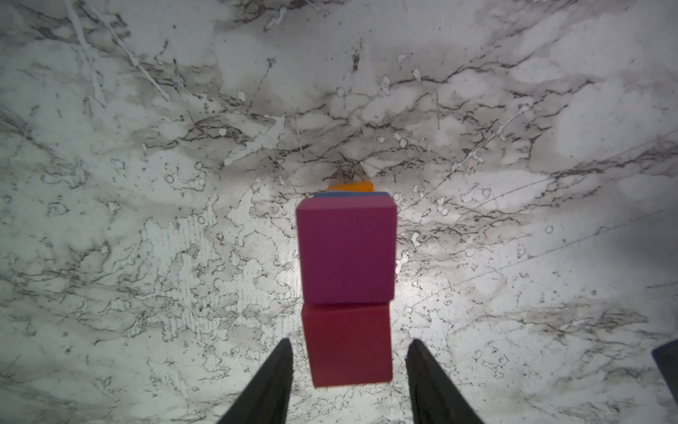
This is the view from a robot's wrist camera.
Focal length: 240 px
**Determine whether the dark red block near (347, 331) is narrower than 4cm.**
yes

